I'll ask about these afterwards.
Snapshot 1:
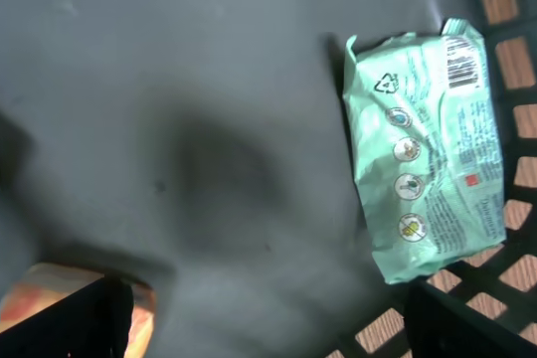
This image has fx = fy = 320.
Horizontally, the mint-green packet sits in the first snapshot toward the right.
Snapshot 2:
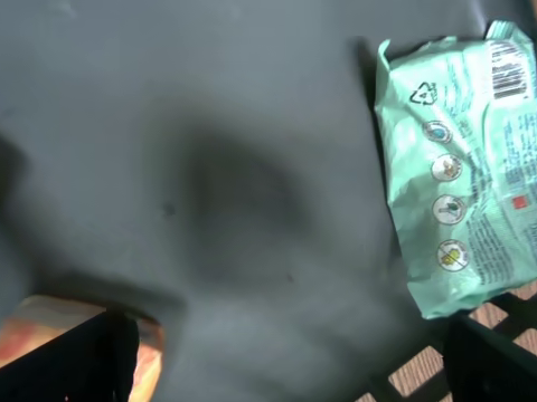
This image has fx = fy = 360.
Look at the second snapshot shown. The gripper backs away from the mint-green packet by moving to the left.
